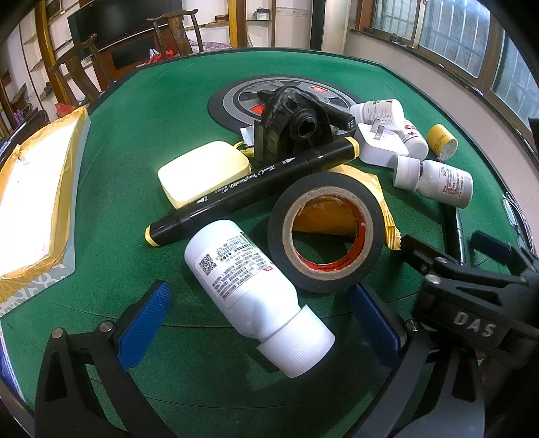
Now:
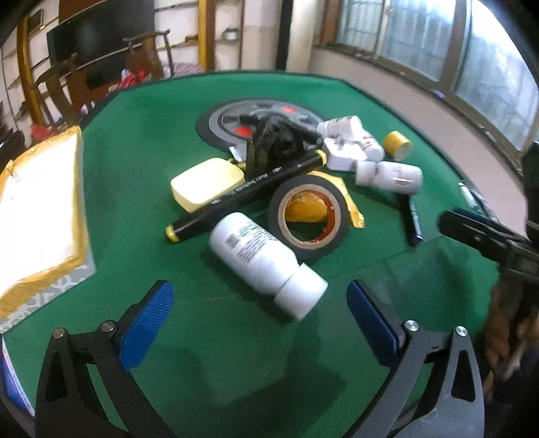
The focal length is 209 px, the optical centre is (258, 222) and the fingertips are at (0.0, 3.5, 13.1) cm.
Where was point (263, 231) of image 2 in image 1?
[254, 253]
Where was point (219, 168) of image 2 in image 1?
[221, 154]
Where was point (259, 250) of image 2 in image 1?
[241, 285]
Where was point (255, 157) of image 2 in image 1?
[264, 142]
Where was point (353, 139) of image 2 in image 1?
[393, 128]
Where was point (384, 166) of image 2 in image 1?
[430, 166]
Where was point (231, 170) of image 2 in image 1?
[234, 157]
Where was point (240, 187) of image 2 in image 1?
[235, 183]
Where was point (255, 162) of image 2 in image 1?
[264, 148]
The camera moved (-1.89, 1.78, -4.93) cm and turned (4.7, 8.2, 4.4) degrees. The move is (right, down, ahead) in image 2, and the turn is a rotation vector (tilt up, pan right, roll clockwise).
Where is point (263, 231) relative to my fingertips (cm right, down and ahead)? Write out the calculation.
Same point in image 1: (254, 253)
Lens distortion: small
Corrected for the turn = (254, 253) rotated by (-4.7, -8.2, -4.4) degrees = (227, 273)
Disparity in y = 273 - 231 = 42 px
Pixels from centre = 273 - 222 = 51 px
Depth = (focal length * move down - pixels from centre * move ahead) / disparity = (209 * 1.78 - 51 * (-4.93)) / 42 = (372.02 - (-251.43)) / 42 = 623.45 / 42 = 14.8 cm
Right of the camera = (x - centre x) * depth / focal length = (263 - 258) * 14.8 / 209 = 0.4 cm
Down from the camera = (y - centre y) * depth / focal length = (231 - 222) * 14.8 / 209 = 0.6 cm
Offset = (right, down, depth) - fingertips = (0.4, 0.6, 14.8) - (0.0, 3.5, 13.1) = (0.4, -2.9, 1.7) cm
Between the fingers? no
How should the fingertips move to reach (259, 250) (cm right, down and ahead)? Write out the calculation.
Same point in image 1: (241, 285)
Lens distortion: small
Corrected for the turn = (241, 285) rotated by (-4.7, -8.2, -4.4) degrees = (215, 308)
Disparity in y = 308 - 250 = 58 px
Pixels from centre = 308 - 222 = 86 px
Depth = (focal length * move down - pixels from centre * move ahead) / disparity = (209 * 1.78 - 86 * (-4.93)) / 58 = (372.02 - (-423.98)) / 58 = 796 / 58 = 13.7 cm
Right of the camera = (x - centre x) * depth / focal length = (259 - 258) * 13.7 / 209 = 0.1 cm
Down from the camera = (y - centre y) * depth / focal length = (250 - 222) * 13.7 / 209 = 1.8 cm
Offset = (right, down, depth) - fingertips = (0.1, 1.8, 13.7) - (0.0, 3.5, 13.1) = (0.1, -1.7, 0.6) cm
Between the fingers? maybe
